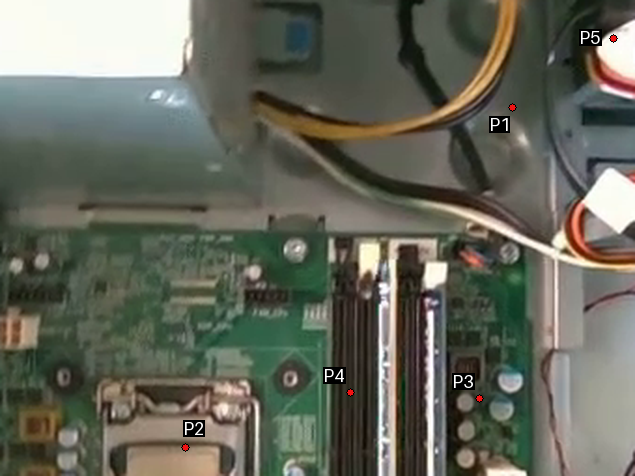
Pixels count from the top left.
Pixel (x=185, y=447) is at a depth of 24.0cm.
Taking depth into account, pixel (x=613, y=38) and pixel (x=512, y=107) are 6.7cm apart.
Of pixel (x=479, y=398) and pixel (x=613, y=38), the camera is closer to pixel (x=613, y=38).
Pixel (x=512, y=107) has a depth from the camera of 26.9cm.
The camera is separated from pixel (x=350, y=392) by 24.3cm.
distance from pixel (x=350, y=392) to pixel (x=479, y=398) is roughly 4.3cm
